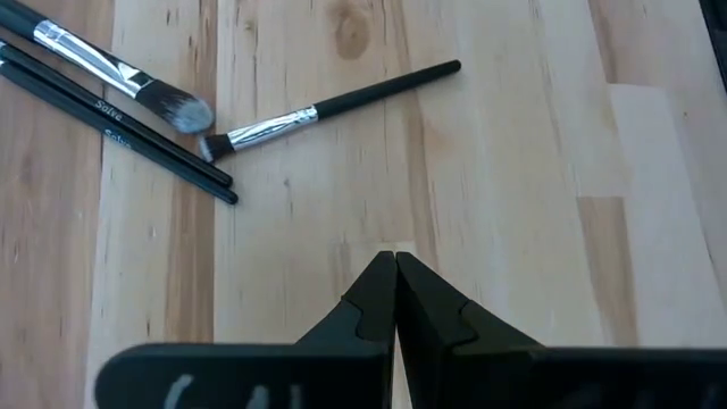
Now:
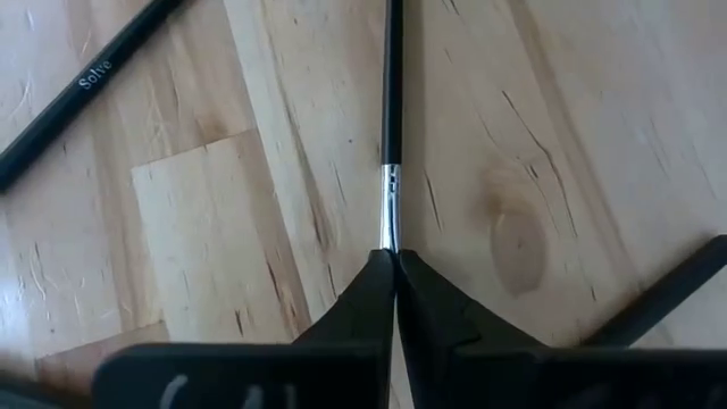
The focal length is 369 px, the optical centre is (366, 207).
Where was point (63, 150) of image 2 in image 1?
out of view
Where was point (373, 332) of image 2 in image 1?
on the gripper
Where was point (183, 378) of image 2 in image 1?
on the gripper
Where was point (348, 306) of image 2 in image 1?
on the gripper
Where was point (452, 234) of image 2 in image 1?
[322, 19]
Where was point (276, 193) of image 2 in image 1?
out of view
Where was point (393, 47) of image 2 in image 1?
out of view
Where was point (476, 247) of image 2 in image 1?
[332, 28]
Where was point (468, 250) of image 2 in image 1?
[328, 28]
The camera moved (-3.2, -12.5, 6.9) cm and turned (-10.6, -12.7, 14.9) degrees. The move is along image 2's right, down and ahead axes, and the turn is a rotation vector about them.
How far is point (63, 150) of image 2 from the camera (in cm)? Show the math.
In image 1: out of view, so can't triangulate
Estimated depth ≈ 9.8 cm
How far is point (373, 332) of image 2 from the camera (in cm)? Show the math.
In image 1: it moves with the camera, so can't triangulate
Estimated depth ≈ 6.1 cm
